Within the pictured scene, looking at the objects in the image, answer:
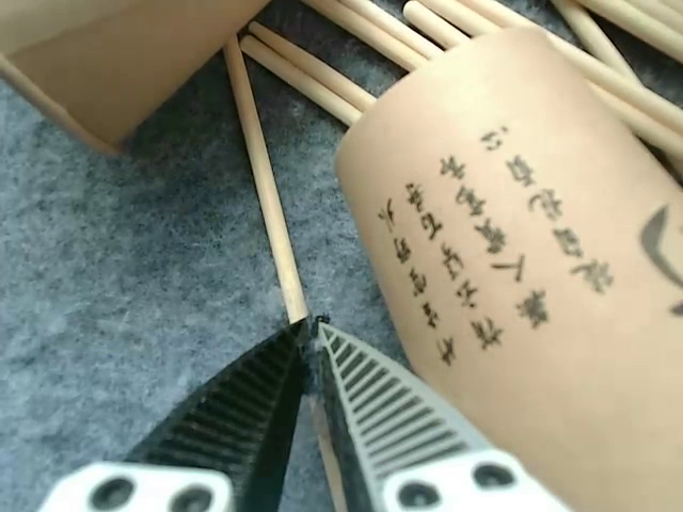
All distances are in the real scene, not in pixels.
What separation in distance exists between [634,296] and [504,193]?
0.95 inches

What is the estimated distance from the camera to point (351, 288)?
0.136 meters

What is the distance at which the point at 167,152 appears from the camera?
146 mm

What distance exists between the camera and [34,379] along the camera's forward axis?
0.140 meters

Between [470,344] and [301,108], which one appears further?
[301,108]

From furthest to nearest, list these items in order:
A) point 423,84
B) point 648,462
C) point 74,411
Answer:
point 74,411, point 423,84, point 648,462

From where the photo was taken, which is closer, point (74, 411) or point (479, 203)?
point (479, 203)

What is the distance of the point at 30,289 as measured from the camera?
0.144 m

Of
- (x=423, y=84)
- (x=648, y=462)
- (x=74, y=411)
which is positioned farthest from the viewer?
(x=74, y=411)

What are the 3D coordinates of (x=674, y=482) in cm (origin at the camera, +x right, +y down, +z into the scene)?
(4.4, 3.0, 6.4)

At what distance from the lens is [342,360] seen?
0.350 ft

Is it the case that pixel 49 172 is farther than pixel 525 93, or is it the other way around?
pixel 49 172

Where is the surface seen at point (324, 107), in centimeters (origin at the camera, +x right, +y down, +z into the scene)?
(-0.5, -4.4, 14.1)

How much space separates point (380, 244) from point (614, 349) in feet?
0.143

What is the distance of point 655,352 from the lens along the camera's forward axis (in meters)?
0.067

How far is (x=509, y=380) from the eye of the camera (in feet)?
0.250

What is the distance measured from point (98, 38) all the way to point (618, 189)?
0.099 metres

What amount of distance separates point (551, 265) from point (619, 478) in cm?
3.1

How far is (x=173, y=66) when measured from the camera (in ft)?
0.379

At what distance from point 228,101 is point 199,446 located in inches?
4.03

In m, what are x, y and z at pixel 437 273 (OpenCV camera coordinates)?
(0.017, 0.003, 0.085)

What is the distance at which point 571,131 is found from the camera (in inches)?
3.11

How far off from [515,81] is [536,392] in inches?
2.01
